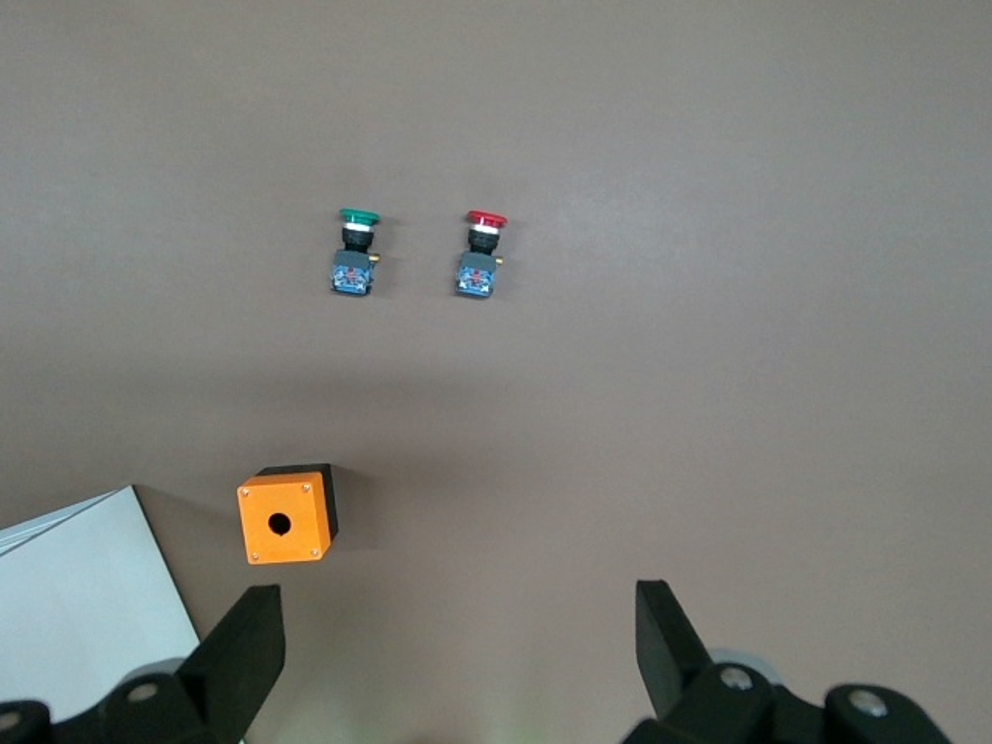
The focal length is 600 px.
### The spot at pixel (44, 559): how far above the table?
14.5 centimetres.

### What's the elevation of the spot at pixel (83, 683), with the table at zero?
16.1 centimetres.

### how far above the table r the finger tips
44.7 centimetres.

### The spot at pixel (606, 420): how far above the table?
0.0 centimetres.

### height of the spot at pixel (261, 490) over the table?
6.1 centimetres.

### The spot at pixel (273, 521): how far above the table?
5.7 centimetres.

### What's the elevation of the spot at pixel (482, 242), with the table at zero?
2.1 centimetres.

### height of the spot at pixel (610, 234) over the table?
0.0 centimetres.

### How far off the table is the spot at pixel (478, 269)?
2.7 centimetres.

